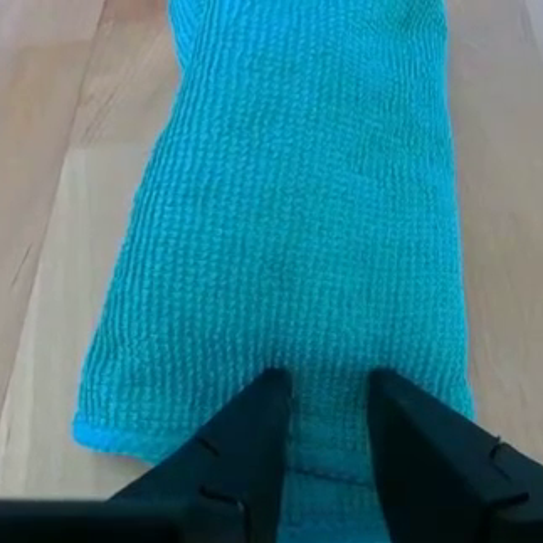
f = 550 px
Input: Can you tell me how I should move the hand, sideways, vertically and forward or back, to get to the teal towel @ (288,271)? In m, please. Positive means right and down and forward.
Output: -0.008, -0.022, 0.014
